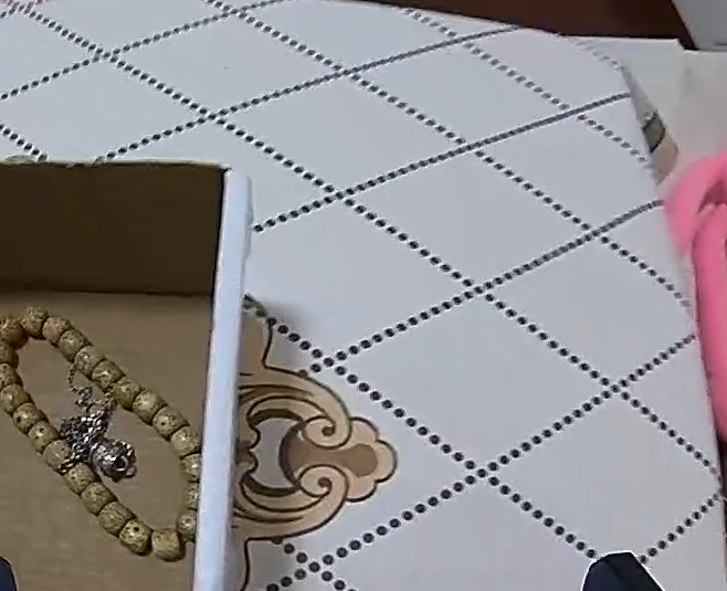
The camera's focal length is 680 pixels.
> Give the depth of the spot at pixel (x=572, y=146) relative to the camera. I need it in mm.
Approx. 293 mm.
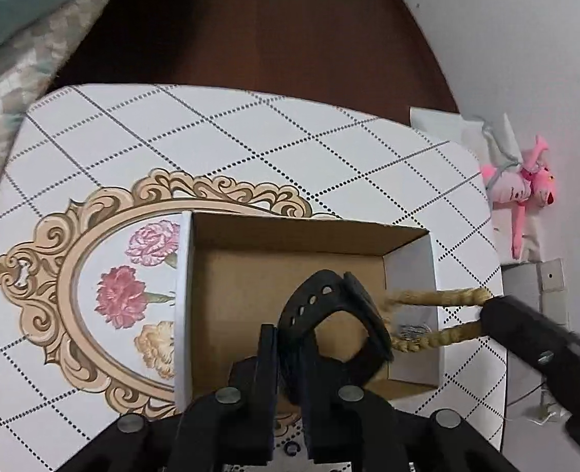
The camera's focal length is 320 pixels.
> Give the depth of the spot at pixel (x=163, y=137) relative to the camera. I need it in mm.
Approx. 267 mm.
